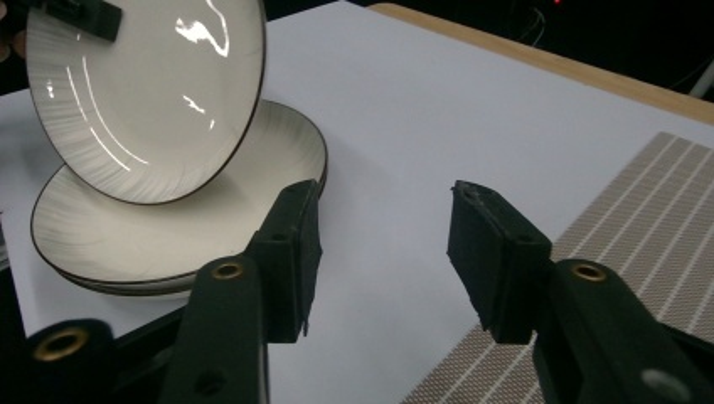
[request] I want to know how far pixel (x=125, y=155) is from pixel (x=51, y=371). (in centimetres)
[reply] roughly 23.1 cm
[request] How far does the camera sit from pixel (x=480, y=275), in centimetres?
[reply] Approximately 8.5 cm.
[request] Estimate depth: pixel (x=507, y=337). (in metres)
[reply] Maybe 0.079 m.
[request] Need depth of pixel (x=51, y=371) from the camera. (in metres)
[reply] Roughly 0.051 m.
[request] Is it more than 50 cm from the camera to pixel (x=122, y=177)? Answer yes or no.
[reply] no
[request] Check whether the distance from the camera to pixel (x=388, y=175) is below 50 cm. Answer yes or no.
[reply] yes
